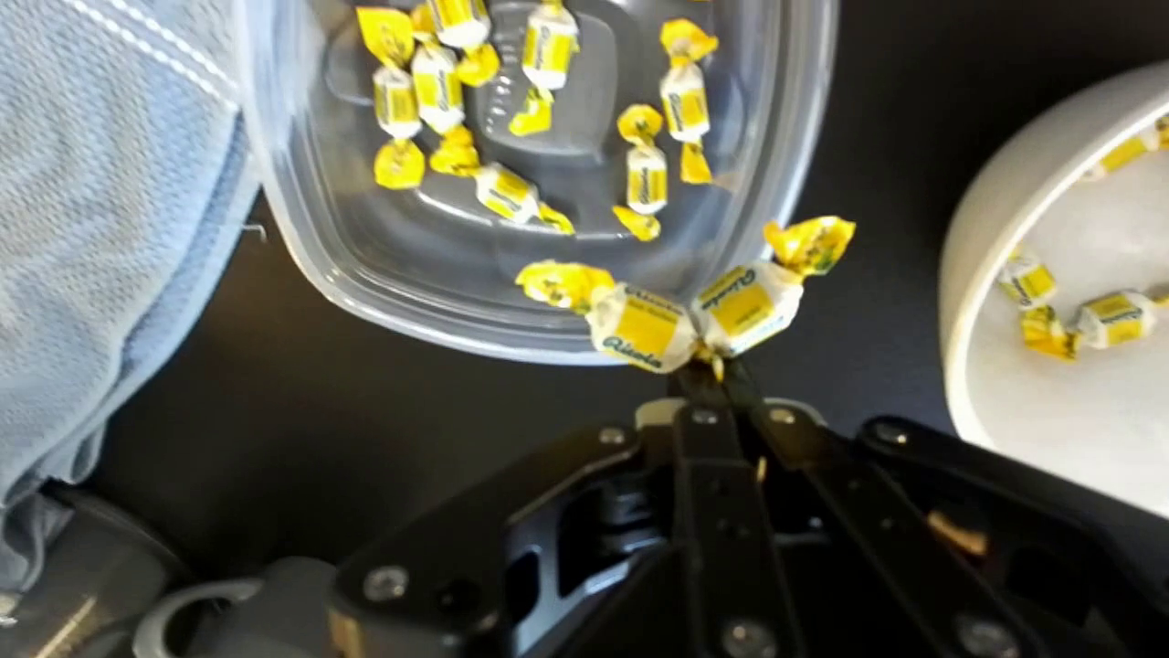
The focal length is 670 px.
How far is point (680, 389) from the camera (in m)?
0.149
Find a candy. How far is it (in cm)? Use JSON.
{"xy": [553, 33], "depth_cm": 23.3}
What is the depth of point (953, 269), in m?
0.220
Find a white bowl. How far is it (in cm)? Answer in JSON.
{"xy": [1073, 417], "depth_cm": 25.4}
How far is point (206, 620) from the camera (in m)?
0.366
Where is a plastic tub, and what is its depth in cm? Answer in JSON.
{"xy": [407, 254], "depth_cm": 26.7}
